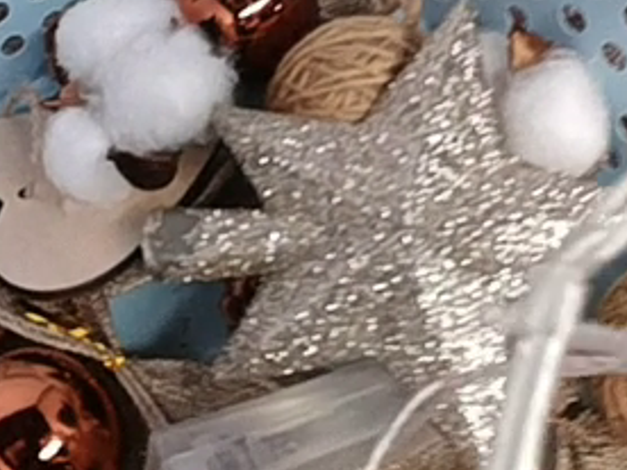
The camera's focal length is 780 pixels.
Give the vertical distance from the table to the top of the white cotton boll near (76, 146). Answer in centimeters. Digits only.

4.8

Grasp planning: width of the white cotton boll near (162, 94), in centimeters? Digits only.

3.2

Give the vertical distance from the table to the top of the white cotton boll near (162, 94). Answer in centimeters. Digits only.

6.0

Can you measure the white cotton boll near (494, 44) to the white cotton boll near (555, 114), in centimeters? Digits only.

3.2

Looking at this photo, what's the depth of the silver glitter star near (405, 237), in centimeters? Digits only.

15.8

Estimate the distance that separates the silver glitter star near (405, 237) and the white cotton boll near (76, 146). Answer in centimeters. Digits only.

8.3

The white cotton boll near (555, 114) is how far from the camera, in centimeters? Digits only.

18.4

